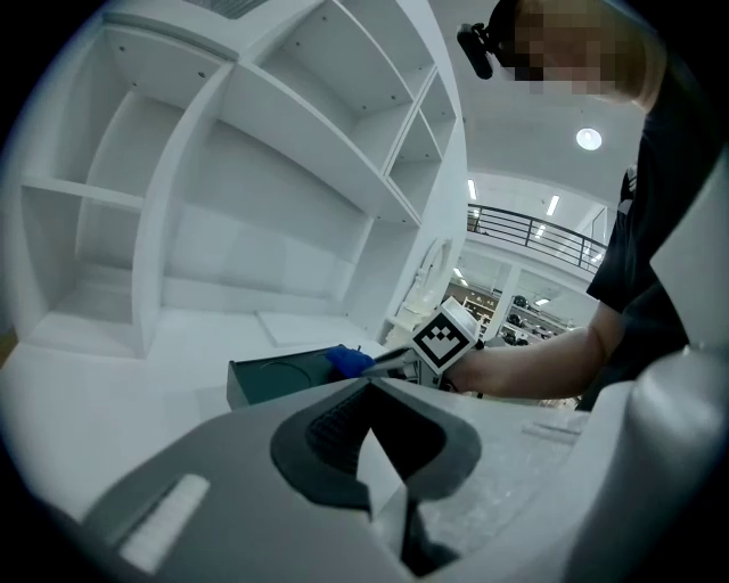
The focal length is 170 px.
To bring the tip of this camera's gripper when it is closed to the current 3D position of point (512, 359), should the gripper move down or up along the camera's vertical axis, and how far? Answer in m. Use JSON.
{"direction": "down", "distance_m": 0.038}

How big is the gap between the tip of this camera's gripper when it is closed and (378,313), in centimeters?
60.7

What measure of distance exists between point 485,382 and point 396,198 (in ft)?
1.677

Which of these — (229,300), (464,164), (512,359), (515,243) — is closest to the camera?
(512,359)

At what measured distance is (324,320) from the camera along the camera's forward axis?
68.6 cm

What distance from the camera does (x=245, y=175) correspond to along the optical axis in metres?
0.375

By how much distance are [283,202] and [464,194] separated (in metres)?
1.835

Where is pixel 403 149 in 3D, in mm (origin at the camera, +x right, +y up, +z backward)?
(160, 623, -615)

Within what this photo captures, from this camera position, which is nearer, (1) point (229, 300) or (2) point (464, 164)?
(1) point (229, 300)

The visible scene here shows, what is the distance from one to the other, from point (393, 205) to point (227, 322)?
629 millimetres

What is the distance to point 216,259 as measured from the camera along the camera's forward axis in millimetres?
406

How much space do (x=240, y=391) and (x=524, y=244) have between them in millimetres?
4813

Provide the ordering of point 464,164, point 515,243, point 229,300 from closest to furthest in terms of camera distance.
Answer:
point 229,300 → point 464,164 → point 515,243

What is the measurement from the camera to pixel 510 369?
17.9 cm

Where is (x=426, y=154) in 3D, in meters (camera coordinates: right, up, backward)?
(0.251, 0.584, -0.590)

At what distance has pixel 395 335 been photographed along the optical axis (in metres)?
1.277

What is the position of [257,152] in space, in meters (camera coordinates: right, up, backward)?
(-0.313, 0.405, -0.364)

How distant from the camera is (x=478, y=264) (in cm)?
376.4

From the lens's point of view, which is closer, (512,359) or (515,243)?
(512,359)

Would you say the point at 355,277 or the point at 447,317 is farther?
the point at 355,277

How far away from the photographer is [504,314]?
9.936 ft

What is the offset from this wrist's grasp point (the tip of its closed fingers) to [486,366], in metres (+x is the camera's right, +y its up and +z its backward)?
(0.155, -0.047, -0.086)

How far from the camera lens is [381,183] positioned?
1.417 ft

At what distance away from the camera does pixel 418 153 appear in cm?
60.0

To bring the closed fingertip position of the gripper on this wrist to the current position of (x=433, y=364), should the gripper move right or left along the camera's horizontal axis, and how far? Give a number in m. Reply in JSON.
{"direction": "right", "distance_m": 0.076}

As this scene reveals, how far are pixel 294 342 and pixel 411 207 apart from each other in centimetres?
57.6

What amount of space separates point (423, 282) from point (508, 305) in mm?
3025
